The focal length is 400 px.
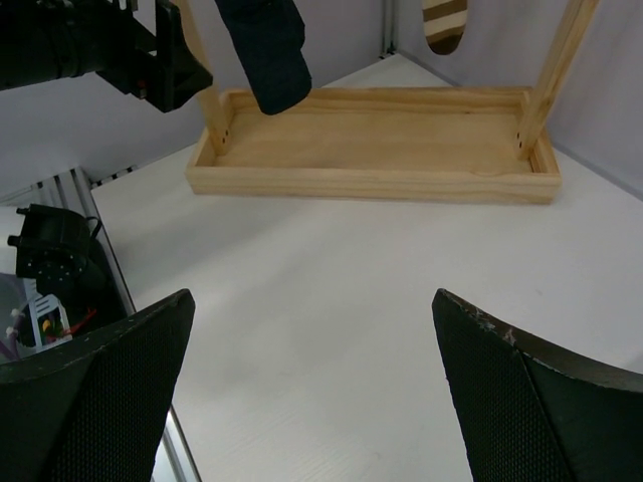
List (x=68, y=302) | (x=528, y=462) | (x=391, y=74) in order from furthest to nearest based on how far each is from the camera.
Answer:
(x=391, y=74), (x=68, y=302), (x=528, y=462)

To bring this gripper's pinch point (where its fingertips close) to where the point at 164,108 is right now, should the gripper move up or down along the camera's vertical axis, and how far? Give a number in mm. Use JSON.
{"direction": "up", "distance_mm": 157}

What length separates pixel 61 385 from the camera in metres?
0.073

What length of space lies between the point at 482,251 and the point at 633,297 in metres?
0.187

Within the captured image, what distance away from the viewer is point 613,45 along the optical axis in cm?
54.7

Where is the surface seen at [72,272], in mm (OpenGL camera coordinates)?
(-299, -34, -468)

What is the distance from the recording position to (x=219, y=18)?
0.701 m

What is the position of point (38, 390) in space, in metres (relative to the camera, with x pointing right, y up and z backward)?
(-0.049, -0.025, -0.067)

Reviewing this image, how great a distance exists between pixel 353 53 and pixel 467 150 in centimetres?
40.7

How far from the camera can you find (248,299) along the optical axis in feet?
1.761

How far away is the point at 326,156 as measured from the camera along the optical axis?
2.262 feet

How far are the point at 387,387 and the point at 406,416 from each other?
3.7 centimetres

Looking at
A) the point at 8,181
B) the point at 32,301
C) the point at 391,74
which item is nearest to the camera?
the point at 32,301

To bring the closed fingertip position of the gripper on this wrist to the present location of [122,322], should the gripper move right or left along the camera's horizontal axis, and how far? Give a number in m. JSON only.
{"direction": "left", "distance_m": 0.051}

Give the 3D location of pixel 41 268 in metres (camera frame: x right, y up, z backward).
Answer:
(-0.322, -0.028, -0.449)

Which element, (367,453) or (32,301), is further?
(32,301)

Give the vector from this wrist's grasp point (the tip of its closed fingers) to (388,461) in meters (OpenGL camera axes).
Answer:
(0.073, -0.206, -0.257)

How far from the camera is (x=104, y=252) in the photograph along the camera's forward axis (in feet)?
1.985

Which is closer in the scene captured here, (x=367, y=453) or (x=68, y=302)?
(x=367, y=453)

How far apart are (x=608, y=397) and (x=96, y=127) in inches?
32.50

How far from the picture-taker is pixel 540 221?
573 mm

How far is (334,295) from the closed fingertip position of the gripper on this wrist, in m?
0.384

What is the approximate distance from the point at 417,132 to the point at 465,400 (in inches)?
25.76

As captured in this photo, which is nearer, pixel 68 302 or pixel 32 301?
pixel 68 302

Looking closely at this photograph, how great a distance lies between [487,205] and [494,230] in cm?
4.9

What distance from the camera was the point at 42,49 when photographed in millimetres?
312

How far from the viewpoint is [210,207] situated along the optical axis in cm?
64.7
